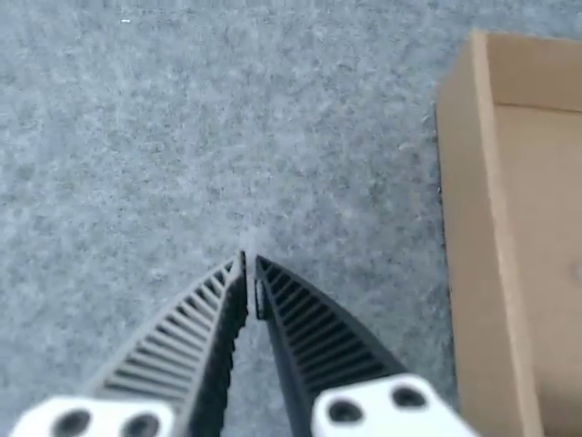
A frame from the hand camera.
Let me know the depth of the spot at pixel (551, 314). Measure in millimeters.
169 millimeters
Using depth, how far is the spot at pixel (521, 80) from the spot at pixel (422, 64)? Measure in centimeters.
4.6 centimeters
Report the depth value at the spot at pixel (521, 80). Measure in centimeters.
18.6 centimeters
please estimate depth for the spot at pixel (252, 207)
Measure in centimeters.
17.9 centimeters
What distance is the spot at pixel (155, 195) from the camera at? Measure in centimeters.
17.6 centimeters
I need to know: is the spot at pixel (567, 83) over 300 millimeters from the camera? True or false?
False
